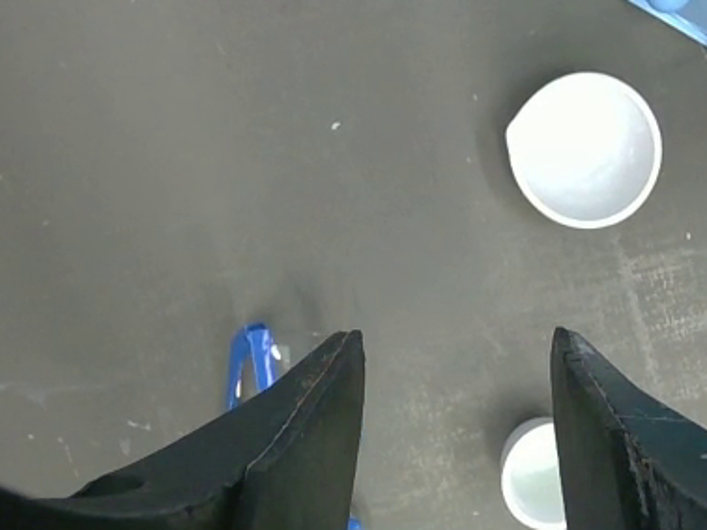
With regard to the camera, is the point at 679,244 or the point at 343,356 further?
the point at 679,244

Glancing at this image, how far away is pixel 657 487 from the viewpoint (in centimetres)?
6.9

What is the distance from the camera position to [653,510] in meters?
0.07

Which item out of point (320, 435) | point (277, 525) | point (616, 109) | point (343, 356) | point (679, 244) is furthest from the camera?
point (679, 244)

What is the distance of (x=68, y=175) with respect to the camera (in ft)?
1.08

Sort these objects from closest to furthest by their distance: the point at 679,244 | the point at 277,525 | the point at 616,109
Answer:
the point at 277,525 < the point at 616,109 < the point at 679,244

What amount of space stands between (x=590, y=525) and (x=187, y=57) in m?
0.28

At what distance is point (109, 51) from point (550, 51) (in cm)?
19.3

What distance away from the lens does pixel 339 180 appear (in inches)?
12.84

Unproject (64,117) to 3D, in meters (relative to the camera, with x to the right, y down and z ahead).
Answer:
(-0.123, -0.063, 0.329)

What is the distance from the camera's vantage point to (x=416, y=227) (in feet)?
1.07

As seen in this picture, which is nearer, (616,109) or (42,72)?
(616,109)

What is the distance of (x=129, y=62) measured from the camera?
12.88 inches

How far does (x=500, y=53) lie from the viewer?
12.65 inches

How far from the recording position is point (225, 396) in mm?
332

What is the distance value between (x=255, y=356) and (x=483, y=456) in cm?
11.8

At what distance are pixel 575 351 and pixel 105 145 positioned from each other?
260mm

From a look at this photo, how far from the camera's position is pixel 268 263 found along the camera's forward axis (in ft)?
1.08

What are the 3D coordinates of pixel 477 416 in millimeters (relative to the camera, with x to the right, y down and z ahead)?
(57, 69, 329)

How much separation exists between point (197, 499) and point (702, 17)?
1.014 ft

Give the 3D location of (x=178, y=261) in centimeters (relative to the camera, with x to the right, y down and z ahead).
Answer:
(-7.5, -0.2, 33.0)

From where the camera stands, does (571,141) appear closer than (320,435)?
No

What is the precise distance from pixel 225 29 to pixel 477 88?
0.11 meters
